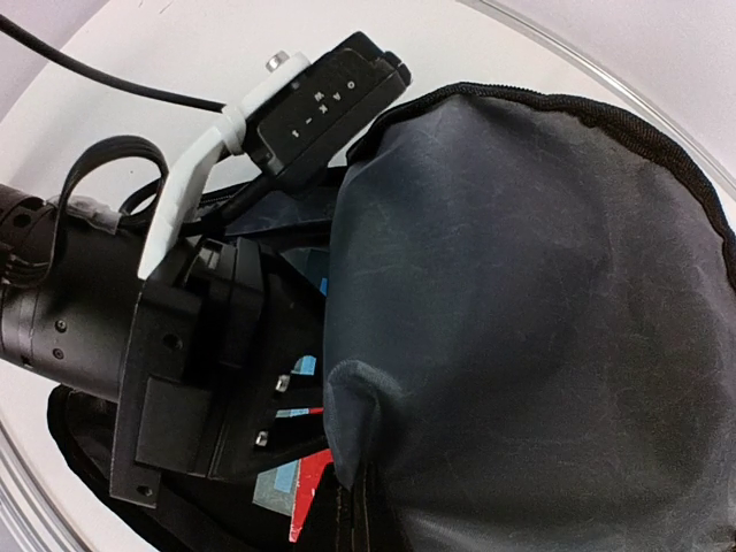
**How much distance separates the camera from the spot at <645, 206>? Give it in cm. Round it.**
about 12 cm

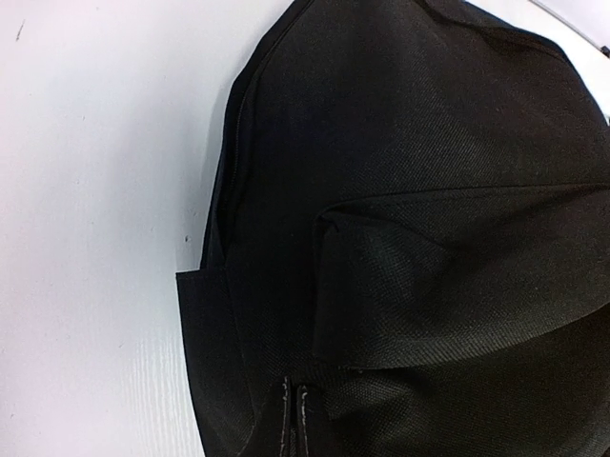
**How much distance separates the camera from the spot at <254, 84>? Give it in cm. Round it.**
about 21 cm

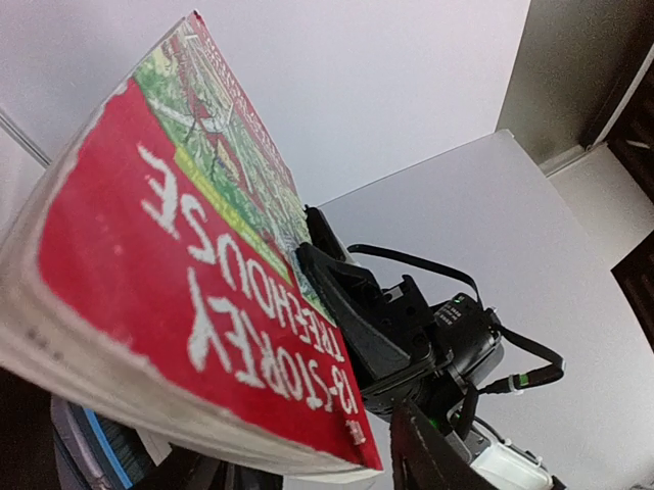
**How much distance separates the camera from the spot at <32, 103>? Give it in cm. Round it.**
about 32 cm

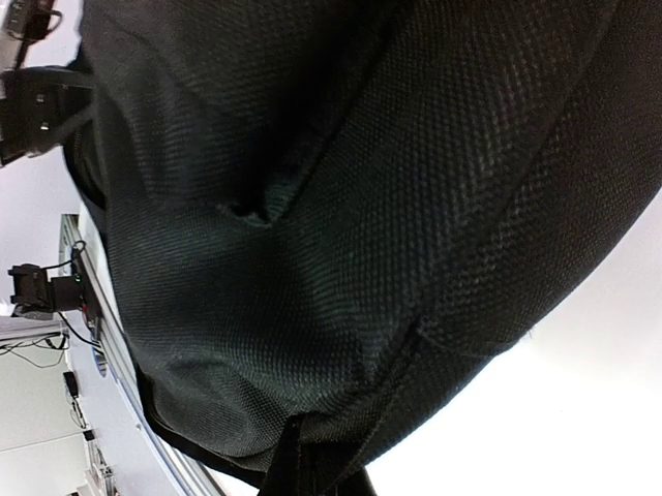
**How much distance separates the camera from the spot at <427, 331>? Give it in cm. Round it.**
about 8 cm

